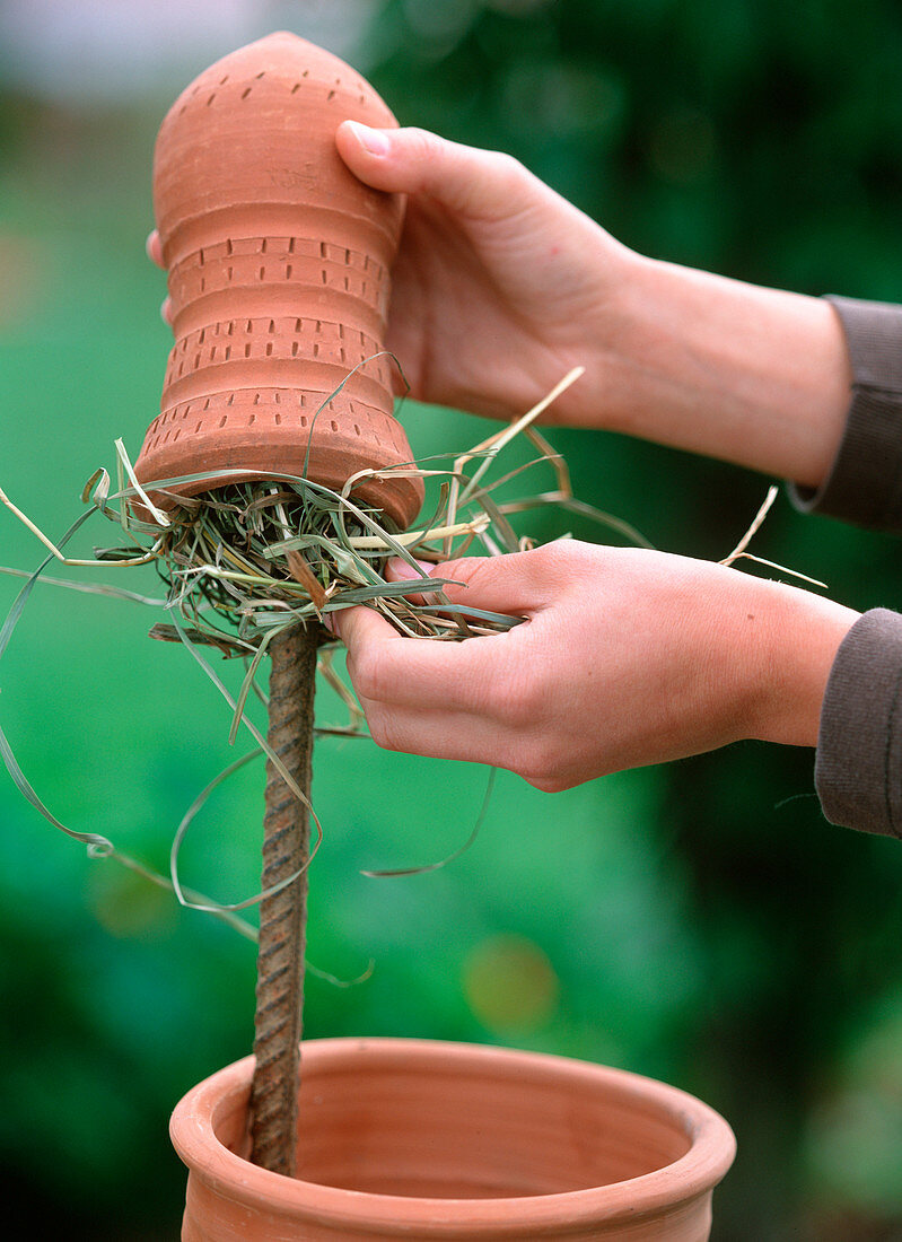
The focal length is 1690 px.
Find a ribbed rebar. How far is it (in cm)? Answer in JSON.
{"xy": [285, 906], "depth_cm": 61.0}
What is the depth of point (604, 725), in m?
0.564
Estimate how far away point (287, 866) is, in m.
0.613
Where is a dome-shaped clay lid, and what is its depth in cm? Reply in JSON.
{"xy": [274, 282], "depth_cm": 59.2}
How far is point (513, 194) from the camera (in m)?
0.714
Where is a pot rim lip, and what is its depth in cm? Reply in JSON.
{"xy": [464, 1209], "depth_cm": 50.2}
